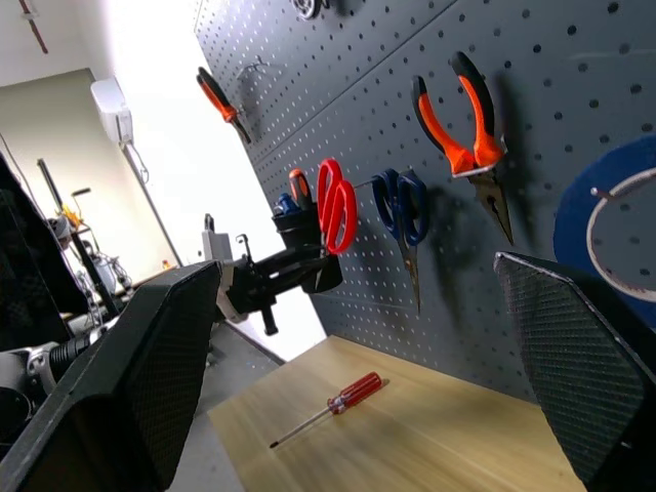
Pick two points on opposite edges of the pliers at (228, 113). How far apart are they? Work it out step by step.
Physical span ≈ 15.1 cm
Edges: (198, 71), (249, 142)
Apparent span = √((249 - 198)² + (142 - 71)²) = 87 px
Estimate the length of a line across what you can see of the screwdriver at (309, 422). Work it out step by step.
Physical span ≈ 18.5 cm
Edges: (270, 448), (379, 378)
Apparent span = √((379 - 270)² + (448 - 378)²) = 130 px
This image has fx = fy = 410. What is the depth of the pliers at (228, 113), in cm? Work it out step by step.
Distance from the camera = focal length × physical span / apparent span = 410 × 15.1 / 87 = 71.2 cm
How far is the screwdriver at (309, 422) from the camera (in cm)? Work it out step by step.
Distance from the camera = focal length × physical span / apparent span = 410 × 18.5 / 130 = 58.3 cm
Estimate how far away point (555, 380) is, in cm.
7.9
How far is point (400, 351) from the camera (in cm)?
62.3
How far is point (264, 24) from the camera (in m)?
0.554
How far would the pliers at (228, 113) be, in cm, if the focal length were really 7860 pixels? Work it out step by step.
Distance from the camera = focal length × physical span / apparent span = 7860 × 15.1 / 87 = 1364.2 cm
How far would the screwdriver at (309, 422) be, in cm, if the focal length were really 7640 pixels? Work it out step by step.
Distance from the camera = focal length × physical span / apparent span = 7640 × 18.5 / 130 = 1087.2 cm
